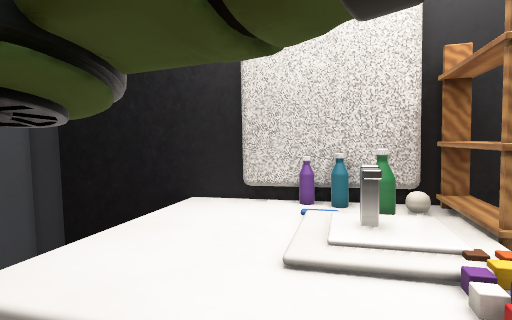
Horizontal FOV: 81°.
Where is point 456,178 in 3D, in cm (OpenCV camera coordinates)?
(66.2, 6.1, 99.3)

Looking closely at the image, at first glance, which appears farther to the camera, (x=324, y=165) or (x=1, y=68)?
(x=324, y=165)

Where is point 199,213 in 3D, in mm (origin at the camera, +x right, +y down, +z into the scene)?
(-191, 181, 1016)

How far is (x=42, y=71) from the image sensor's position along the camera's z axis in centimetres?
8.6

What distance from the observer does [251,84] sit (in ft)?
3.827

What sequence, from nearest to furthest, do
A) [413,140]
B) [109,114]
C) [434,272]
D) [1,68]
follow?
[1,68] → [434,272] → [413,140] → [109,114]

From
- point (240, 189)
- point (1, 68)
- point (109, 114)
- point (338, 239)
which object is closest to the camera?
point (1, 68)

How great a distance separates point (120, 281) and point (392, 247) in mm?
501

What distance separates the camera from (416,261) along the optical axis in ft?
1.716

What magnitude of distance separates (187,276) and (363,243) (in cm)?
34.0

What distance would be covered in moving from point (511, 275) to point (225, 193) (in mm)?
976

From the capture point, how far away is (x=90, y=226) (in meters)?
1.501

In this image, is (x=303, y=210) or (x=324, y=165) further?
(x=324, y=165)

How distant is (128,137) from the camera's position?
1404mm

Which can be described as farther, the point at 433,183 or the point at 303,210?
the point at 433,183

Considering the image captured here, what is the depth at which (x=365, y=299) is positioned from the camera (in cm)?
44.9

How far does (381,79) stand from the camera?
103.7 centimetres

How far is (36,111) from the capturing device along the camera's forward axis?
0.107m

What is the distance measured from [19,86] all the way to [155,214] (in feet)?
3.237

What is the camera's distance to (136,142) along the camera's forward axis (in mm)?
1394

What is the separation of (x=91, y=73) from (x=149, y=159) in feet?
4.428

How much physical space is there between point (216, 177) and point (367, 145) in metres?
0.622

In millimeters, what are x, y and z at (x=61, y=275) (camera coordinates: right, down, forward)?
(-358, 213, 554)
